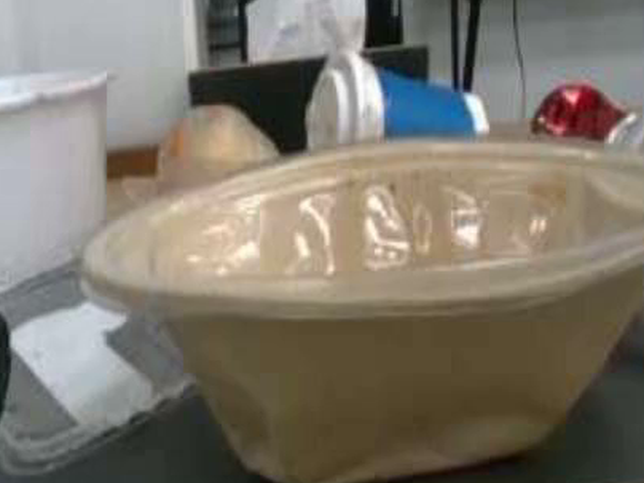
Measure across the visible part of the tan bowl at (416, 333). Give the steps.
Physical size: about 11.1 cm
Opposite edges: (381, 143), (441, 469)
Size in the image = sqrt((441 - 381)^2 + (469 - 143)^2) = 331 px
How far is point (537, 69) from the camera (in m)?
2.875
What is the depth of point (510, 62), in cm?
286.7
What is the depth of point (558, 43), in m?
2.864
